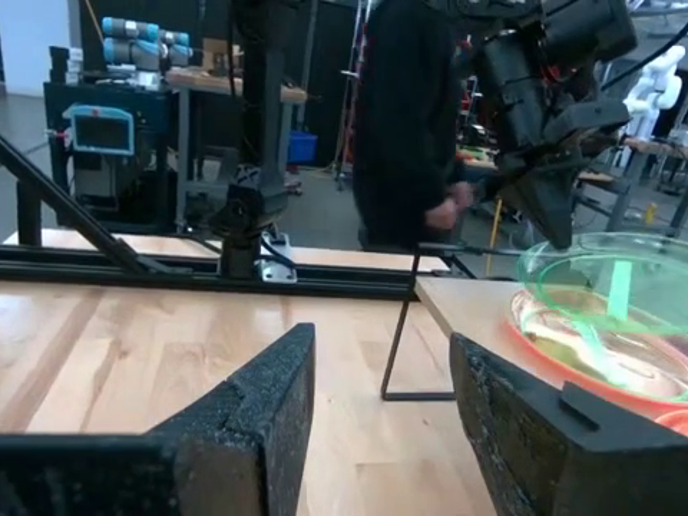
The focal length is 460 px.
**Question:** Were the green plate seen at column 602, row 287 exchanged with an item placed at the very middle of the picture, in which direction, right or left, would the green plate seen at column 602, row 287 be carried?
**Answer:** Left

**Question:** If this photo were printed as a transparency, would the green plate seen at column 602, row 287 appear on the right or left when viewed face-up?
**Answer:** Right

